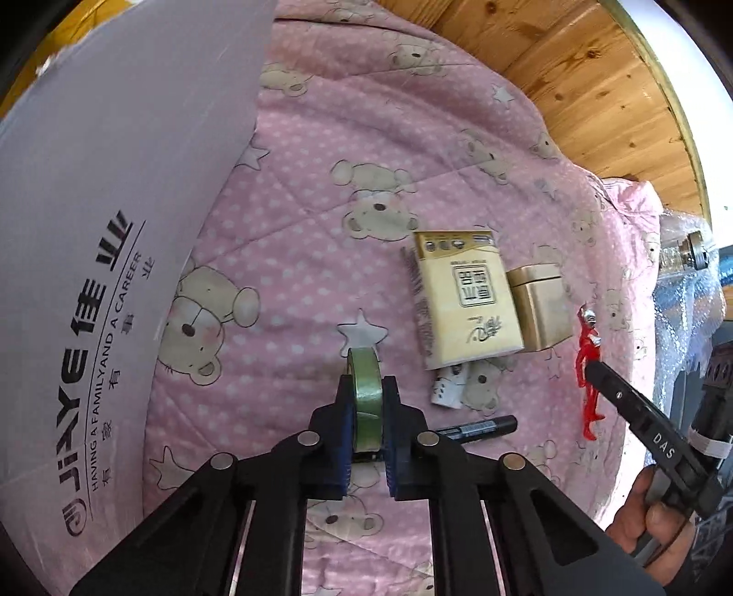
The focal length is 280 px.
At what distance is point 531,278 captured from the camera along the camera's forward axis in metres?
0.145

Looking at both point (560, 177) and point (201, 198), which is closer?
point (201, 198)

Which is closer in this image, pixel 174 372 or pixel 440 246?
pixel 174 372

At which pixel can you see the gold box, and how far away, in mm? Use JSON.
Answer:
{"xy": [541, 312], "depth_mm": 143}

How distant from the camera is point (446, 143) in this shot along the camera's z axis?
0.188m

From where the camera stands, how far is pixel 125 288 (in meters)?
0.066

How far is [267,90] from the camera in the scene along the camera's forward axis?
141mm

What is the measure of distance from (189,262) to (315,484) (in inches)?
4.75

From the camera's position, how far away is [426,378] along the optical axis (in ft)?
0.523

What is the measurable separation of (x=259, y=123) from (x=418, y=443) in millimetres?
196

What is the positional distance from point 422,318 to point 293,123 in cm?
15.2

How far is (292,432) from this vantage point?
0.129 metres

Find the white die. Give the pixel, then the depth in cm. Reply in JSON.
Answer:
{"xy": [447, 392], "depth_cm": 15.4}

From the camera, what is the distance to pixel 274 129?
14.8cm

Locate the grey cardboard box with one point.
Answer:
(106, 229)

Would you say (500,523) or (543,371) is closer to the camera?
(500,523)

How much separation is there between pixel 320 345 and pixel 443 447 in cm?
8.5

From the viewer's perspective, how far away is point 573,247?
0.245 metres

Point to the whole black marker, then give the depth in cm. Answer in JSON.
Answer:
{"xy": [477, 427], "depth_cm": 15.9}

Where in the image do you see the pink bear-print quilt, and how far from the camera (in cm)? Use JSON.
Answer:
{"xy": [321, 184], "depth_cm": 15.5}

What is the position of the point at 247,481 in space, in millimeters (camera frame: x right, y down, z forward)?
(-33, 48, 63)

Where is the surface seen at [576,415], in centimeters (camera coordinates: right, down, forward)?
(20.8, 10.4, 20.8)
